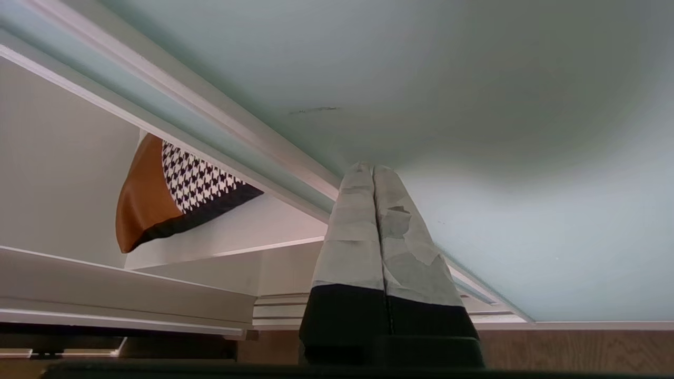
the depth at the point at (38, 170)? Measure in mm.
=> 670
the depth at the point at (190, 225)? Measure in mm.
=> 629
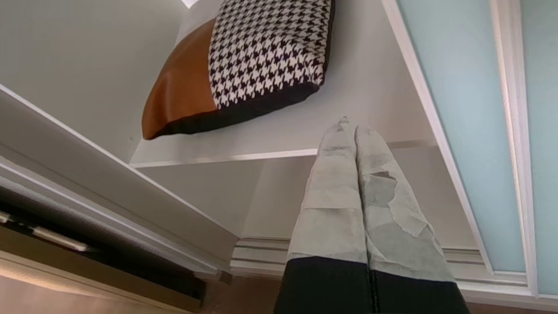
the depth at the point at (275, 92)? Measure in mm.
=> 631
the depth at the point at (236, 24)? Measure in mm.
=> 697
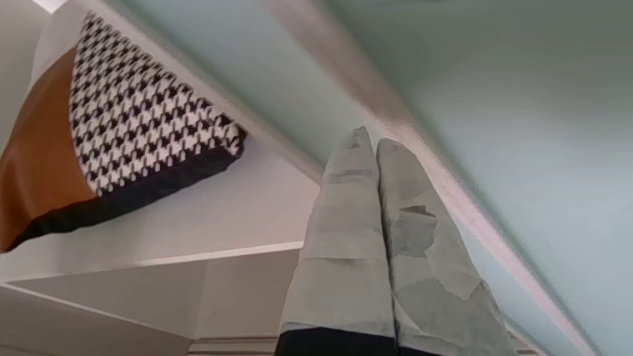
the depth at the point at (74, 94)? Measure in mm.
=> 628
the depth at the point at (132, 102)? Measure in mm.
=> 572
